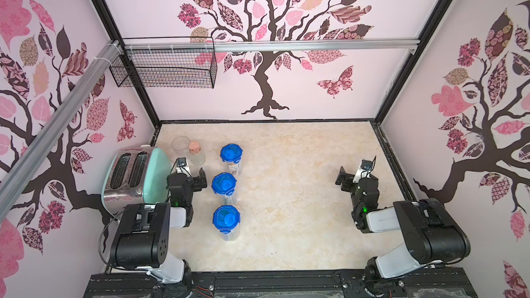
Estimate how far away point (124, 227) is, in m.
0.479
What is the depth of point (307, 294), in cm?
74.1
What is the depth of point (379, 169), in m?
1.049
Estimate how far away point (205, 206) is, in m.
0.945
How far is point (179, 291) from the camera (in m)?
0.686
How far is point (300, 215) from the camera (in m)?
0.917
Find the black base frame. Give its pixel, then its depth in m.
(335, 286), 0.764 m
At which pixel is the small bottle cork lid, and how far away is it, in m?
(194, 147), 0.991 m
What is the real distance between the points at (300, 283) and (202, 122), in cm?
86.5
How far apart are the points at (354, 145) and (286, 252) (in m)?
0.610
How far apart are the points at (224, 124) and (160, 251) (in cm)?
82.6
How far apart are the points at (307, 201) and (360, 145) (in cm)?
42.0
